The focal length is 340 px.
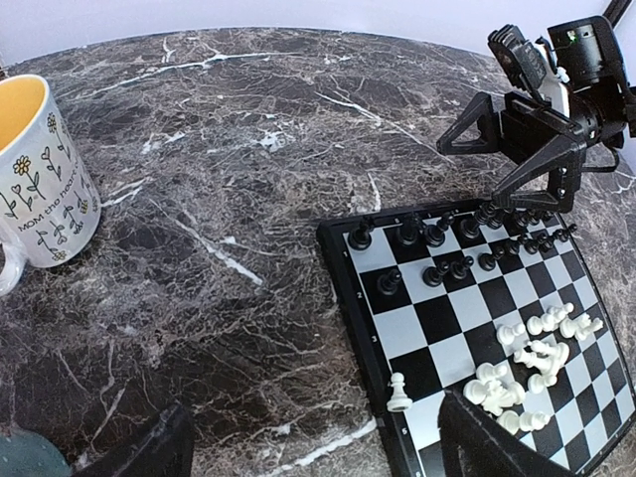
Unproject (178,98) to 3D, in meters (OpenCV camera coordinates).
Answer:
(-0.138, -0.149, 0.322)

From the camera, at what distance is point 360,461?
0.616ft

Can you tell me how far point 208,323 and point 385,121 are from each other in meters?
0.272

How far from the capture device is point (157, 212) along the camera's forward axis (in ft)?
0.831

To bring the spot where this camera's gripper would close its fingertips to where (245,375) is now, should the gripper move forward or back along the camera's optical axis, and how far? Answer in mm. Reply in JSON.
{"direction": "forward", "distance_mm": 114}

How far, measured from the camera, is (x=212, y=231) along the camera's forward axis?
25.4 centimetres

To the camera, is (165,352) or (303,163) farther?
(303,163)

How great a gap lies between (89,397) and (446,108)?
0.471 meters

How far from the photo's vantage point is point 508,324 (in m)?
0.234

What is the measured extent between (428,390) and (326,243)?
12.5 cm

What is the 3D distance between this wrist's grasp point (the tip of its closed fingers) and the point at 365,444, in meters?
0.133

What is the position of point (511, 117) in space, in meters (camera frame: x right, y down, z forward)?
(0.195, -0.118, 0.276)

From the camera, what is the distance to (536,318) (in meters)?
0.233

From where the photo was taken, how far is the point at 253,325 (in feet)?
0.734

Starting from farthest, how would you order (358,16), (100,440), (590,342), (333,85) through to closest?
(358,16) > (333,85) > (590,342) > (100,440)

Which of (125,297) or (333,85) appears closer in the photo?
(125,297)

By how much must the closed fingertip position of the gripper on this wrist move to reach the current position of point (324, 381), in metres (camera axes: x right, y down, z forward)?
(0.007, 0.039, 0.120)

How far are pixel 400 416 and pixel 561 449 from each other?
6.12 inches

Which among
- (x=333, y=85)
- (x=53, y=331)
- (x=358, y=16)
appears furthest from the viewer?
(x=358, y=16)

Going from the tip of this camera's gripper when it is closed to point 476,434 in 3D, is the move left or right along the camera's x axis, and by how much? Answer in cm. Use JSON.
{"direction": "right", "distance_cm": 3.9}

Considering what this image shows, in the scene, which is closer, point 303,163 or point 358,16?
point 303,163

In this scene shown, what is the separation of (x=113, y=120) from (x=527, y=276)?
42.4 centimetres

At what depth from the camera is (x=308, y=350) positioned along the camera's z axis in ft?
0.726

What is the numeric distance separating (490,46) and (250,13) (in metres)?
0.363

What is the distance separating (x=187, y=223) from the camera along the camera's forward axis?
25.3 cm

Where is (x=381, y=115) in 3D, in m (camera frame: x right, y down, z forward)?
(0.079, -0.137, 0.355)

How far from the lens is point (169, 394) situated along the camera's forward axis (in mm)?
191
